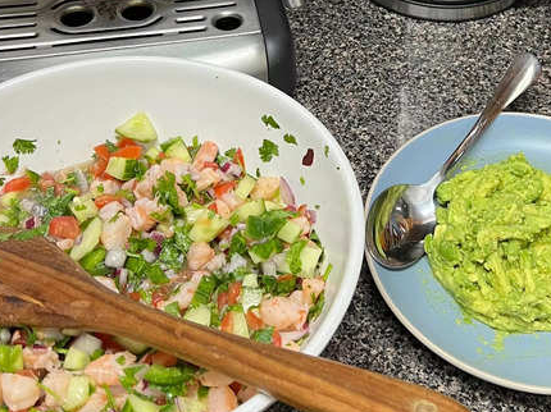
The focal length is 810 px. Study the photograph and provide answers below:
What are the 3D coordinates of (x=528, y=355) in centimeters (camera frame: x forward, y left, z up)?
(61, -19, -11)

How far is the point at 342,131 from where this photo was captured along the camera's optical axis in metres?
0.81

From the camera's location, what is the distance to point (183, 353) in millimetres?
510

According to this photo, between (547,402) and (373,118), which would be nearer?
(547,402)

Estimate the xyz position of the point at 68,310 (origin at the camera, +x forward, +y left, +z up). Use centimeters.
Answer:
(54, 13, -7)

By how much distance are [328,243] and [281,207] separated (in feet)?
0.22

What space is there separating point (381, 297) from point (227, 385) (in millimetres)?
182

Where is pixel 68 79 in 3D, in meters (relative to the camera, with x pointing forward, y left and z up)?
(0.67, 0.17, 0.10)

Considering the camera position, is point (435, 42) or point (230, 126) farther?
point (435, 42)

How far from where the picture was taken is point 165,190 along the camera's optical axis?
0.67 m

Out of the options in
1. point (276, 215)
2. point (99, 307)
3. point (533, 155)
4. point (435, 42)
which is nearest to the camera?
point (99, 307)

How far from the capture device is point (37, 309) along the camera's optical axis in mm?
549

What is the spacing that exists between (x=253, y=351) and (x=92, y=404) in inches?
5.2

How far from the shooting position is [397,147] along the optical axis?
791 millimetres

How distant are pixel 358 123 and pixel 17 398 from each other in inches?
16.7

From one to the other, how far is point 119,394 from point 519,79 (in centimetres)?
47

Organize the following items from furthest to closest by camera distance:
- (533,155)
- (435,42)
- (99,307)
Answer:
(435,42), (533,155), (99,307)

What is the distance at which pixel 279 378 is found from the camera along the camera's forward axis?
18.3 inches

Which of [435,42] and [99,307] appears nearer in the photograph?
[99,307]

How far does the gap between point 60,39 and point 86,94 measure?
10 cm

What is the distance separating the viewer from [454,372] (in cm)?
63

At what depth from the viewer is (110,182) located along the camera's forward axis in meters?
0.69

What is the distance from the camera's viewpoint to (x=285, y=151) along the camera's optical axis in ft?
2.19
